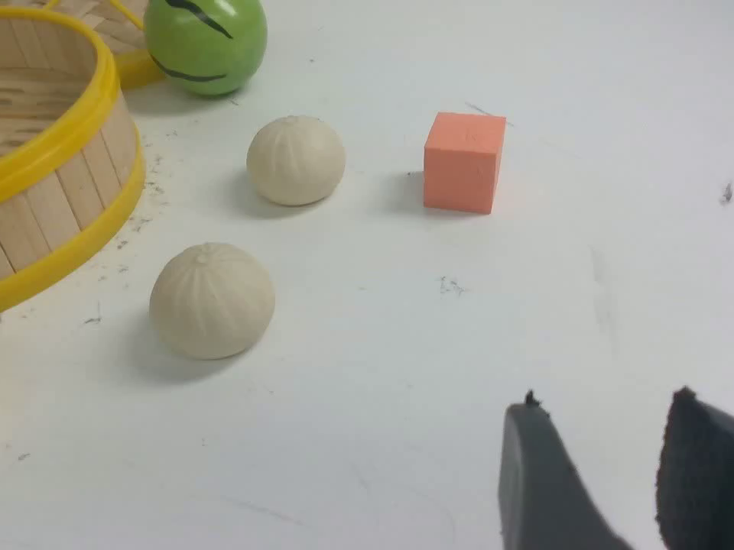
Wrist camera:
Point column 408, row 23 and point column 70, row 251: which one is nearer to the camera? point column 70, row 251
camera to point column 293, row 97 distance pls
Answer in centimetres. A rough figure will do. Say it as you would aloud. forty-five centimetres
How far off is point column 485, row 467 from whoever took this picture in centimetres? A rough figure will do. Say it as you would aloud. twenty-five centimetres
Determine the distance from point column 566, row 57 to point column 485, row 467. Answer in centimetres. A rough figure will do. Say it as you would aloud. thirty-one centimetres
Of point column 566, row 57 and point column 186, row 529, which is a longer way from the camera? point column 566, row 57
